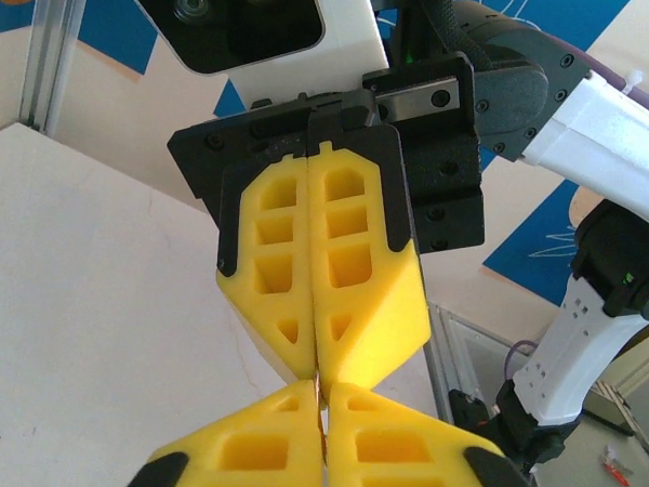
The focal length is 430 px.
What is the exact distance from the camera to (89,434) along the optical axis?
0.358 m

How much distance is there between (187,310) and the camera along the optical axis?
0.515 m

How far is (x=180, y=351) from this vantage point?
1.530 feet

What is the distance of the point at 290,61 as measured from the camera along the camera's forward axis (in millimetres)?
137

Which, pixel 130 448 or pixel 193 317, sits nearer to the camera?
pixel 130 448

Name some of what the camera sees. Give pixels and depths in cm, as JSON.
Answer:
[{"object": "key", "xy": [320, 399], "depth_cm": 8.7}]

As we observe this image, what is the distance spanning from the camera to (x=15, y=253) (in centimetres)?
44.7

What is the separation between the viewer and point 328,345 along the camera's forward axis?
92 mm

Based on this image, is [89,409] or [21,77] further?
[21,77]

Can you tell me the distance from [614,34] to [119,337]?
0.738m

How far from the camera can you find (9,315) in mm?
395

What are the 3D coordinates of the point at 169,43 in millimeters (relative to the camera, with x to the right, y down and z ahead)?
(-41, -53, 112)

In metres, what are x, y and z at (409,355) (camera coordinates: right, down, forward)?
(0.022, 0.029, 0.109)

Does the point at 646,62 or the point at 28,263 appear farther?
the point at 646,62

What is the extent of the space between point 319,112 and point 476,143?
0.175 feet

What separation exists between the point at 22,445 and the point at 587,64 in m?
0.461

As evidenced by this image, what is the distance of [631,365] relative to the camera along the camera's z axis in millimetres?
1866

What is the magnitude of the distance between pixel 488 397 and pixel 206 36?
749 mm
